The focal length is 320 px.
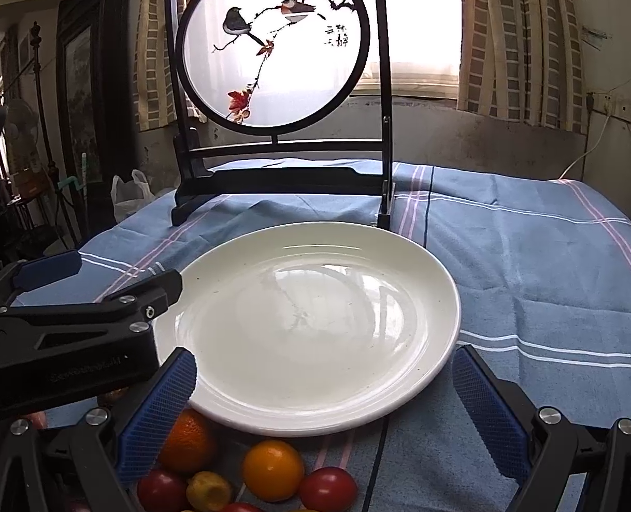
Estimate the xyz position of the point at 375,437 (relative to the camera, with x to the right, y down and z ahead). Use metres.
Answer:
(0.037, 0.113, 0.174)

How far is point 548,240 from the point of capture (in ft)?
1.15

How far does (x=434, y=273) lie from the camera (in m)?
0.27

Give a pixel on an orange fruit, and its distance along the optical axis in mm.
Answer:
[273,469], 136 mm

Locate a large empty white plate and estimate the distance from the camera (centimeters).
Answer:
(313, 321), 26.8 centimeters

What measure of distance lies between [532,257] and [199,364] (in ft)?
1.24

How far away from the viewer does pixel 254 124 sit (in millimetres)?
453

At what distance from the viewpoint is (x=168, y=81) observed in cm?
101.8

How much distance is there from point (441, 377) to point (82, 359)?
0.22 m

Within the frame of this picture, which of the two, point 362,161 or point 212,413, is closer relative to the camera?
point 212,413

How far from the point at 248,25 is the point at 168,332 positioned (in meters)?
0.42

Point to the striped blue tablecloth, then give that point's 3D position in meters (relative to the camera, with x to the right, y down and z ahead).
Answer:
[557, 279], at (0.271, 0.026, 0.282)

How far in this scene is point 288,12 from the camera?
355 mm

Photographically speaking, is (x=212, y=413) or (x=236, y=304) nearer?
(x=212, y=413)

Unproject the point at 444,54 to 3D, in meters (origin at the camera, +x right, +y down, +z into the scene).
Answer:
(0.440, -0.699, 0.876)

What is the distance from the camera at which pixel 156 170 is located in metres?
1.43

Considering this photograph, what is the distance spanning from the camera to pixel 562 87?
0.62m

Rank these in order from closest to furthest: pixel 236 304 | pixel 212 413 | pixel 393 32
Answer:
pixel 212 413 < pixel 236 304 < pixel 393 32

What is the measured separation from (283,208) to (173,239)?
177 mm

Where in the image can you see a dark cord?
(375,466)

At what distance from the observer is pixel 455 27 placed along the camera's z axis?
812 millimetres
